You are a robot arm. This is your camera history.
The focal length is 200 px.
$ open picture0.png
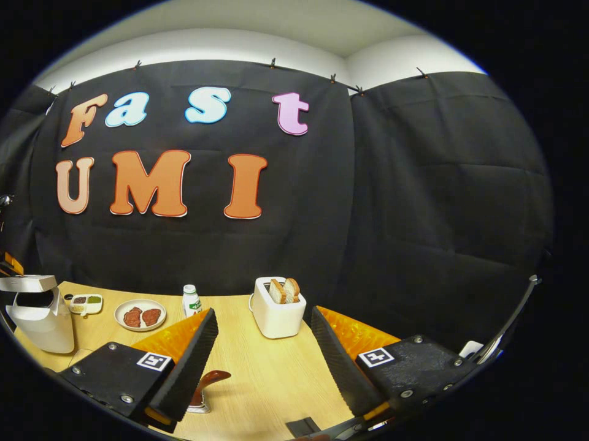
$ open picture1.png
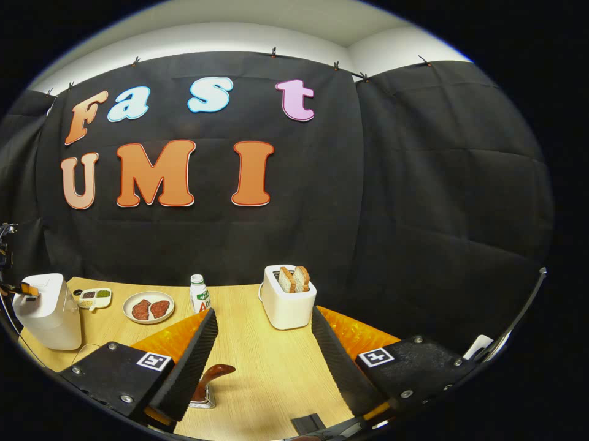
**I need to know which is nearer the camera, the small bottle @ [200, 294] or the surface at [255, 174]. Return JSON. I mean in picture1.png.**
{"value": "small bottle @ [200, 294]"}

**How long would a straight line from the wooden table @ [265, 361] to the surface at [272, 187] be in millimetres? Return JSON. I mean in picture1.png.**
{"value_mm": 727}

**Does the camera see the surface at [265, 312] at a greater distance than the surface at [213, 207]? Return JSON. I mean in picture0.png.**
{"value": false}

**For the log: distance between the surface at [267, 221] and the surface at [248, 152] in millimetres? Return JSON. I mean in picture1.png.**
{"value_mm": 347}

